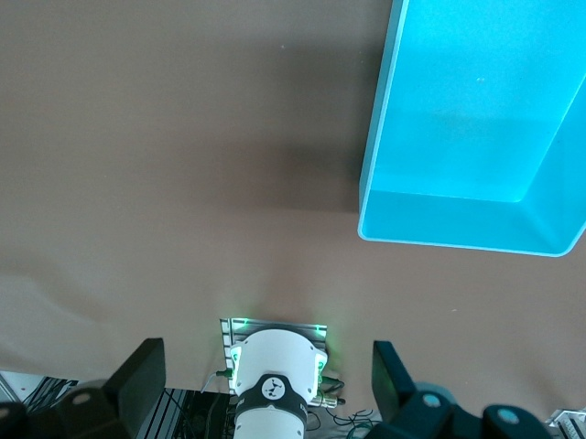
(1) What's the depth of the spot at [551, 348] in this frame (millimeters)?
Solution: about 632 mm
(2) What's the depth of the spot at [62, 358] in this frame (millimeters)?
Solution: about 763 mm
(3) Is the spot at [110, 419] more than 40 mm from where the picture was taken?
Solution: yes
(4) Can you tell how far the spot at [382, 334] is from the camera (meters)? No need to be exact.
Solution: about 0.64 m
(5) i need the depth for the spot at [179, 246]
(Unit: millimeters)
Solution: about 556 mm
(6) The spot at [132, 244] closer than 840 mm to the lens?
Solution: yes
